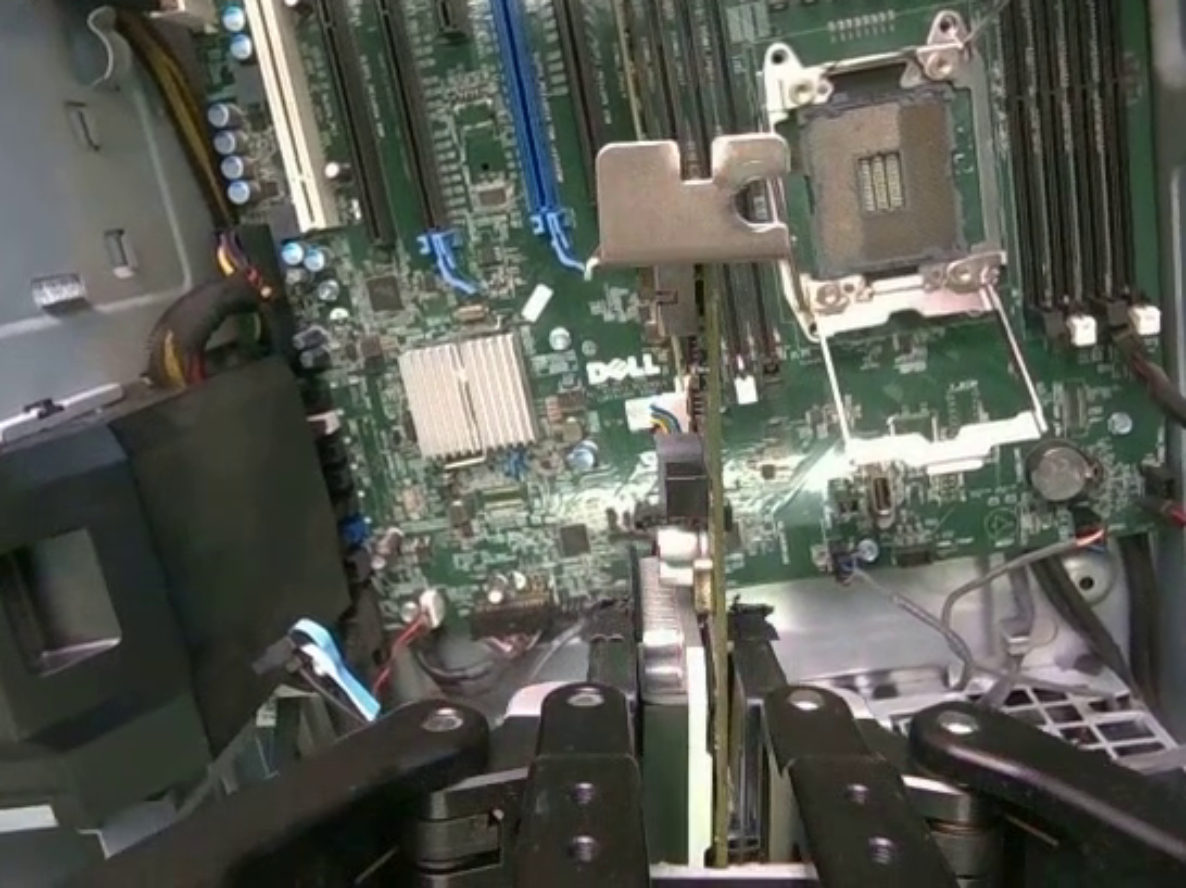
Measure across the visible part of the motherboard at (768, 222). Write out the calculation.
Real size ≈ 30.6 cm
Edges: (284, 248), (1153, 202)
Size in pixels = √((1153 - 284)² + (248 - 202)²) = 870 px
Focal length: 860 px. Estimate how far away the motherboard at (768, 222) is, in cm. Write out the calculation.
Depth = focal length · real size / size in pixels = 860 · 30.6 / 870 = 30.2 cm
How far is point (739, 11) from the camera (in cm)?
28.7
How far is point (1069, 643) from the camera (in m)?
0.346
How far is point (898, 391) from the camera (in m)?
0.312
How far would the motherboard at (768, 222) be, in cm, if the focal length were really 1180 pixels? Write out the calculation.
Depth = focal length · real size / size in pixels = 1180 · 30.6 / 870 = 41.5 cm
